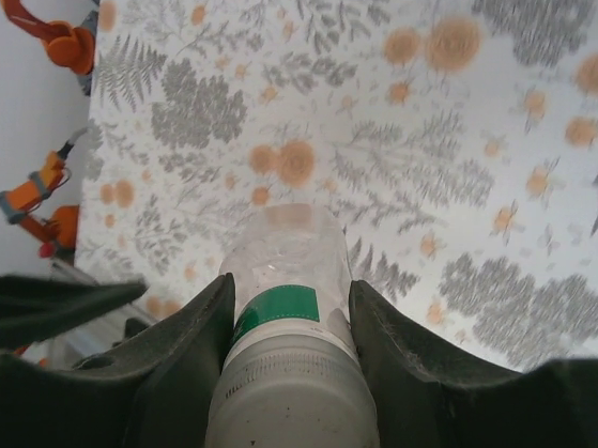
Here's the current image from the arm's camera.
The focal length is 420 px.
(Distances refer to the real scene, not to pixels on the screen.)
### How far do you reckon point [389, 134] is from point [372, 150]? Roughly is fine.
About 20 mm

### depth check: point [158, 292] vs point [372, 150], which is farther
Point [158, 292]

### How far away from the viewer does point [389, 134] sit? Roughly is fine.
About 367 mm

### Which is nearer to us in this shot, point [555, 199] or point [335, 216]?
Point [555, 199]

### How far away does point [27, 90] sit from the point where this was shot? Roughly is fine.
About 596 mm

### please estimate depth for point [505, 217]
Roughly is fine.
About 322 mm

